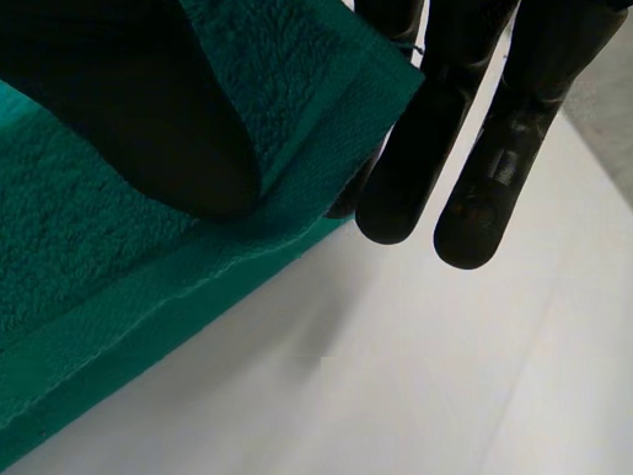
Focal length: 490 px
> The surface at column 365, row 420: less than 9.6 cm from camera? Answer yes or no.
No
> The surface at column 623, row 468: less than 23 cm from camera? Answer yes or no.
No
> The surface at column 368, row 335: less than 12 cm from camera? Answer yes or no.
No
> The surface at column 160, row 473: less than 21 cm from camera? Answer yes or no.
Yes
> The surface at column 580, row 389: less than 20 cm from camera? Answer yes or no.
No
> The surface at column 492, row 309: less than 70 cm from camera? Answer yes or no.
Yes
